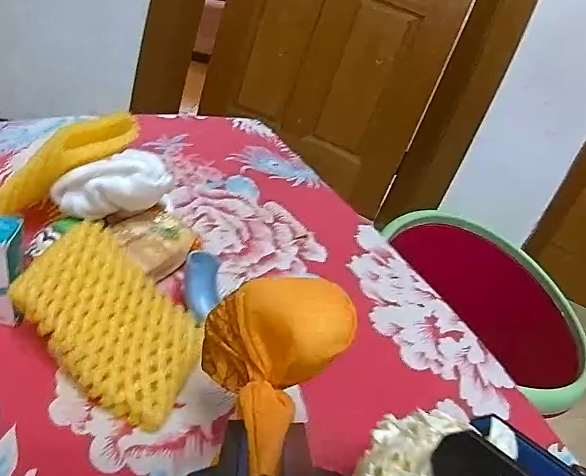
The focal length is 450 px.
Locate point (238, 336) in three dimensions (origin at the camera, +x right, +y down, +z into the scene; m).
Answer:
(-0.015, 0.028, 0.124)

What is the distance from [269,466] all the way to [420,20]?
1.468 m

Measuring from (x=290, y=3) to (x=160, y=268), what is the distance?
1444 mm

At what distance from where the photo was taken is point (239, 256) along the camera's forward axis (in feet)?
0.911

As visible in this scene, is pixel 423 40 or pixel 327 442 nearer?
pixel 327 442

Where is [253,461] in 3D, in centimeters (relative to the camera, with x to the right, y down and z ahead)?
(-1.0, 5.6, 10.2)

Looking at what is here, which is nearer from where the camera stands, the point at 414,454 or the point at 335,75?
the point at 414,454

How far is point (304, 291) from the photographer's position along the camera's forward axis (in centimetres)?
12.4

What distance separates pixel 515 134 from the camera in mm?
1209

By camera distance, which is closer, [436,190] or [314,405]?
[314,405]

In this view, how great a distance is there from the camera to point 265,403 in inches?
4.46

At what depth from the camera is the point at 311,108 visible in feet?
5.084

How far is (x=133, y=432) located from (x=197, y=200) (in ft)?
0.621

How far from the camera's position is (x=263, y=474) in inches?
3.92

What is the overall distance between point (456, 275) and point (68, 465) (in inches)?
18.08

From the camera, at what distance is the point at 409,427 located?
13.7 centimetres

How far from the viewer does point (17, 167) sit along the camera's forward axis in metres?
0.289

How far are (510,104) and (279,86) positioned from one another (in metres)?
0.790

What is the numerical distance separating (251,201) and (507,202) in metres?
1.231

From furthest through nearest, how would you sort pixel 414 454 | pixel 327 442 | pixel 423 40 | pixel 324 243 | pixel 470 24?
pixel 423 40, pixel 470 24, pixel 324 243, pixel 327 442, pixel 414 454

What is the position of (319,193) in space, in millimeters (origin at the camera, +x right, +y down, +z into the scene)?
(23, -39, 390)

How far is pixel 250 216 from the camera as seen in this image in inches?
12.70

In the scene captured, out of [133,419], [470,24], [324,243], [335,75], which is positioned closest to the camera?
[133,419]
